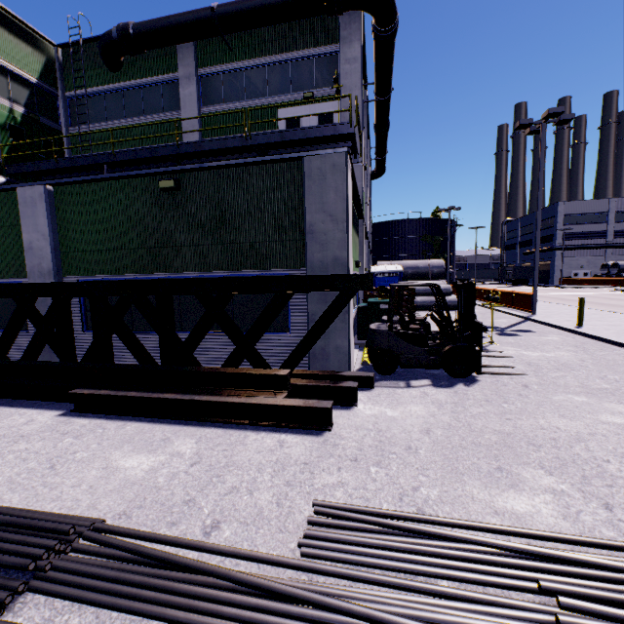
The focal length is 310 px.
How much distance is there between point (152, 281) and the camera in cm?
684

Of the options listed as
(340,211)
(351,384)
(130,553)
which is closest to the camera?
(130,553)

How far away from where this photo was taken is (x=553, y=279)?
192 feet

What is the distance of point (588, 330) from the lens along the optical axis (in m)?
12.0

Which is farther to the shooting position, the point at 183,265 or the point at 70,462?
the point at 183,265

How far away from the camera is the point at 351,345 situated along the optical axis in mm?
7387

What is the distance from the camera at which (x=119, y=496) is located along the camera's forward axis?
11.6 ft

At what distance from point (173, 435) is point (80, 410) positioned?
2.37 m

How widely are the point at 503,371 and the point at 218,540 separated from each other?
290 inches

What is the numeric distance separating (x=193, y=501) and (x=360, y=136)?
45.6ft

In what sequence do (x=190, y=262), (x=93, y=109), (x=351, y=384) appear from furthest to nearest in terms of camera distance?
(x=93, y=109), (x=190, y=262), (x=351, y=384)

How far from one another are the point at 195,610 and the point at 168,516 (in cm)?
118

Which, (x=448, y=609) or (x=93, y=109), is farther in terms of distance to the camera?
(x=93, y=109)

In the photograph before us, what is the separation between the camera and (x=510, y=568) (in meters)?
2.49

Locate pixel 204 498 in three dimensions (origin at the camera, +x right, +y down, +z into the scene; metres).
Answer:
(-1.20, 2.08, 3.48)

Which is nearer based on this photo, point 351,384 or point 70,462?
point 70,462

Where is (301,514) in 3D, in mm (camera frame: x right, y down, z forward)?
(-105, 2081, 3209)

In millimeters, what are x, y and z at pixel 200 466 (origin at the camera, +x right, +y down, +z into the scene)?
(-1461, 2022, 4082)

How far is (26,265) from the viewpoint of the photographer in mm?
8680

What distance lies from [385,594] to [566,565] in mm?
1474

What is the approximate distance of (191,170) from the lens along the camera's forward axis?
748 cm

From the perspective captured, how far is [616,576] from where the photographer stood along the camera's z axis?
2.35 metres

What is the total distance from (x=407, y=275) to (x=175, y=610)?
26869 millimetres
